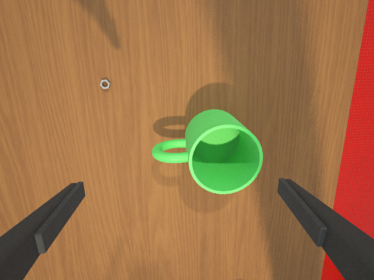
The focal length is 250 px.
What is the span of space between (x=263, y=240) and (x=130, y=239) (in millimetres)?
188

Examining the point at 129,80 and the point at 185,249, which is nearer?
the point at 129,80

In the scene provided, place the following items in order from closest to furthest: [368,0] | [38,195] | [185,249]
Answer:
[368,0], [38,195], [185,249]

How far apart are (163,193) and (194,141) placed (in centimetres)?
12.5

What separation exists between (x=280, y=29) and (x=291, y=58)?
3.4 centimetres

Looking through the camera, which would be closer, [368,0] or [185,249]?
[368,0]

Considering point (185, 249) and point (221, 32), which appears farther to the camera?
point (185, 249)

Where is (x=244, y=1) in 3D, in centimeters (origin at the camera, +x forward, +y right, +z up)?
(25.8, 6.0, 14.5)

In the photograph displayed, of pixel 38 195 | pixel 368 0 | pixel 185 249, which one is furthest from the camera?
pixel 185 249

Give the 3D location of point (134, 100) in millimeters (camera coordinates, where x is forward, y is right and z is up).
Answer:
(282, -61, 46)

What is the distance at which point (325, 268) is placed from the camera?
1201 mm

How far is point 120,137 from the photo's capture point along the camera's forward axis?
295 millimetres

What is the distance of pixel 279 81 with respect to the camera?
0.937 ft

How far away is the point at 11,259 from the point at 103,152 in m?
0.233

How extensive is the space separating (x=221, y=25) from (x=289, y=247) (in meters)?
0.318

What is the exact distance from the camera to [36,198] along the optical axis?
312mm

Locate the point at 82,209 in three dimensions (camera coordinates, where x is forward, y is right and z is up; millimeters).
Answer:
(321, -138, -92)

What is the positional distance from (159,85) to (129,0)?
0.090 m

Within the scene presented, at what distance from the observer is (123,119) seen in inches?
11.35

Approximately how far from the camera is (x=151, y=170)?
31.0 centimetres

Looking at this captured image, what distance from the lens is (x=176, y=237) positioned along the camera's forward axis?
0.343 metres

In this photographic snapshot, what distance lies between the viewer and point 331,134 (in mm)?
309

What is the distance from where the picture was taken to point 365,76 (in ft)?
3.035
